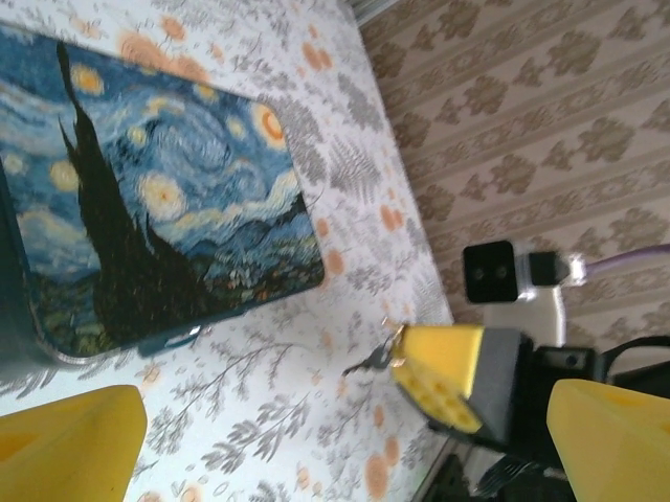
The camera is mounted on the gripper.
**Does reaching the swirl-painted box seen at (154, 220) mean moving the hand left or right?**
left

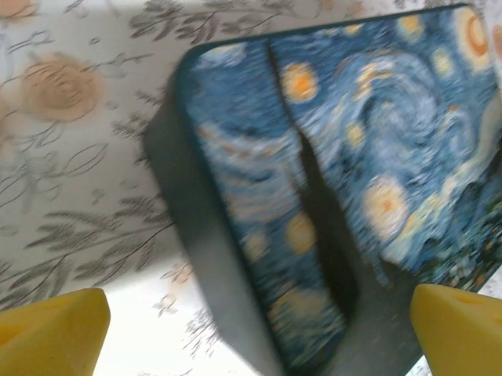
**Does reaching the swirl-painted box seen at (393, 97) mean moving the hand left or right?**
right

